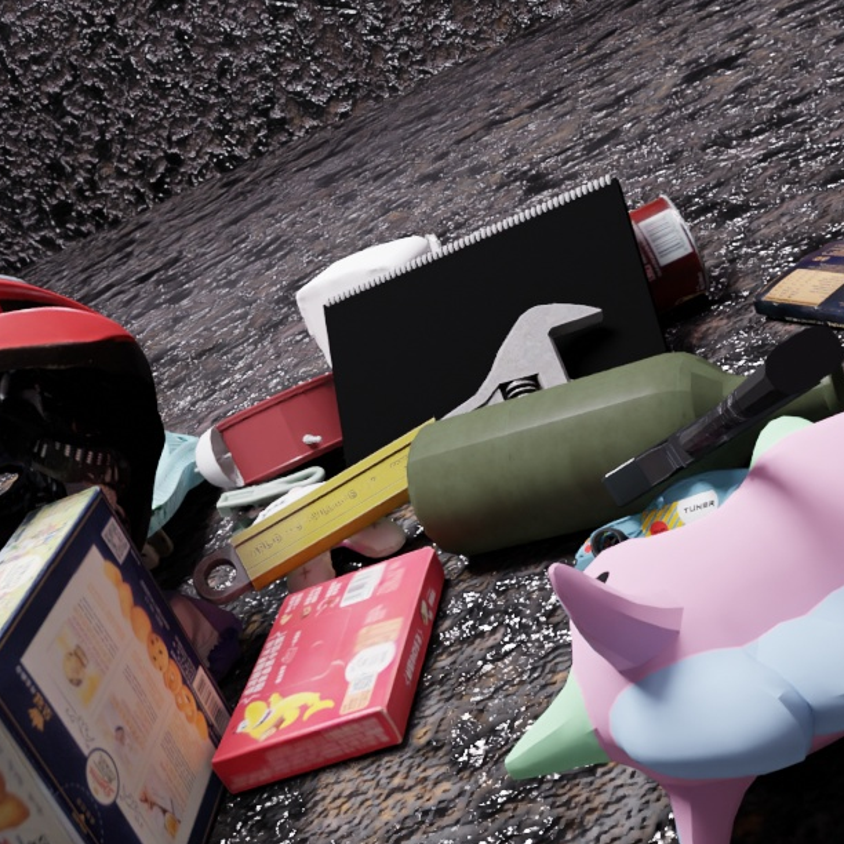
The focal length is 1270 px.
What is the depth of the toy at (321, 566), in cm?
73.3
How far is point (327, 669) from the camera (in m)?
0.587
